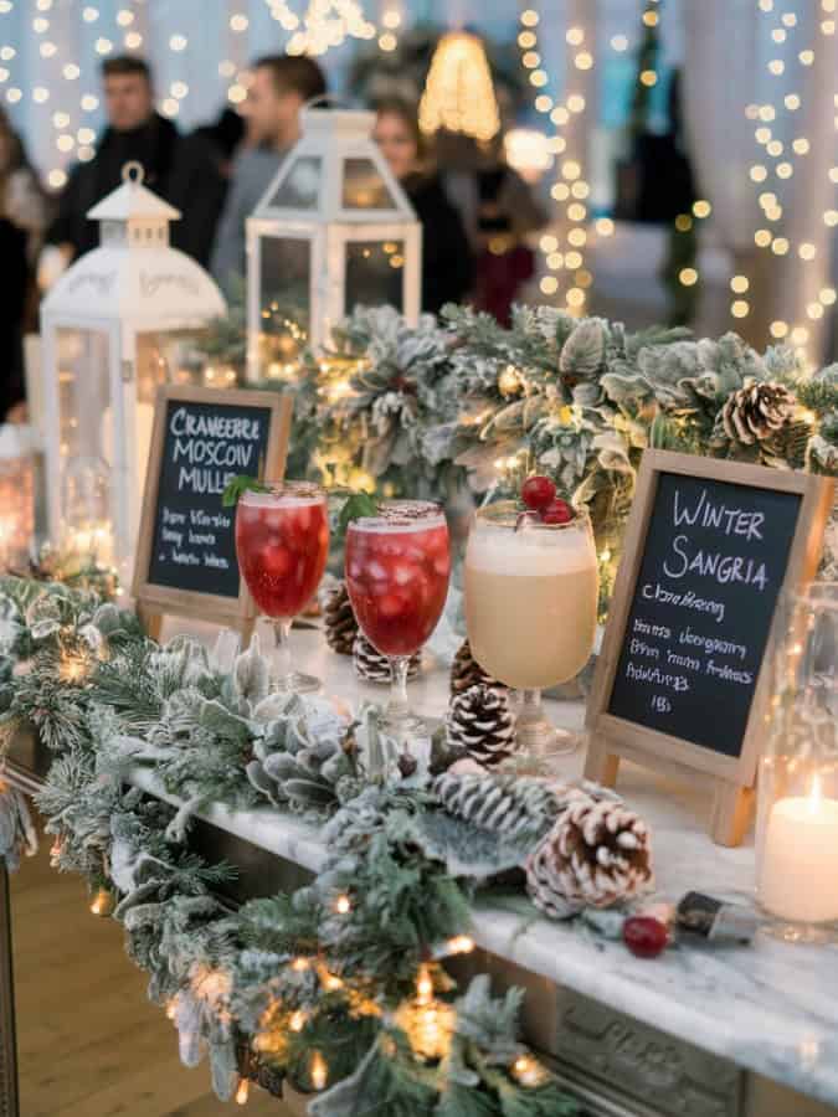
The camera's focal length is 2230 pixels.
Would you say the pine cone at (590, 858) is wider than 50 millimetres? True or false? True
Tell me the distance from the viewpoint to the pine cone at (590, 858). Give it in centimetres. About 127.3 centimetres
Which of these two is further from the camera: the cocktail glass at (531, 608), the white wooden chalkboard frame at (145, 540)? The white wooden chalkboard frame
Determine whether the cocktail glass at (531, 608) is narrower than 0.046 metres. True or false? False
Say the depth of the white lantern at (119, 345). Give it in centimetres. About 195.6 centimetres
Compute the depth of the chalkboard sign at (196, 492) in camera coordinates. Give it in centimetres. About 172.2 centimetres
